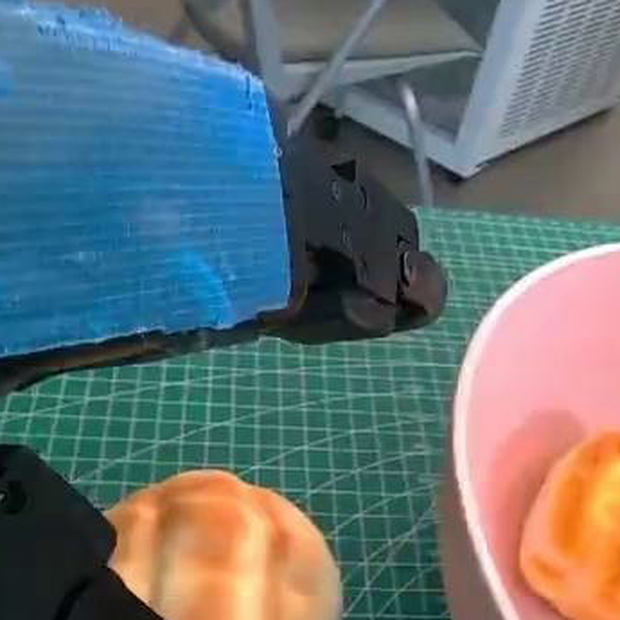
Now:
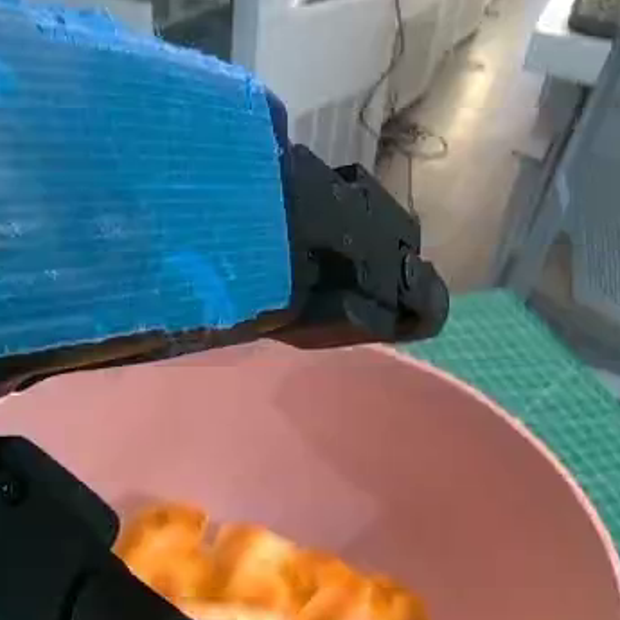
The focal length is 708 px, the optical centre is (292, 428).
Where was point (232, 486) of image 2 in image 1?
out of view
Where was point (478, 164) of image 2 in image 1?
out of view
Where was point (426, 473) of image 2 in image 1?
out of view
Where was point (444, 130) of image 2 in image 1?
out of view
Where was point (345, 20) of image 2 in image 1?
out of view
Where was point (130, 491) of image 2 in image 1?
[560, 405]
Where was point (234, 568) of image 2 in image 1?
out of view
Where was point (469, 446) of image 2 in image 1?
out of view
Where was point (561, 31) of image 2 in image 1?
out of view
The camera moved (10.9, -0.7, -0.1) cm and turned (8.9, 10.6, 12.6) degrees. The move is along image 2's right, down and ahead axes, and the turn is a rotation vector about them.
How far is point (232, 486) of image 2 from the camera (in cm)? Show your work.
In image 1: out of view, so can't triangulate
Depth by eye: about 28.4 cm
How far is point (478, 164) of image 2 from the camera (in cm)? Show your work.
In image 1: out of view, so can't triangulate
Depth by eye: about 262.0 cm
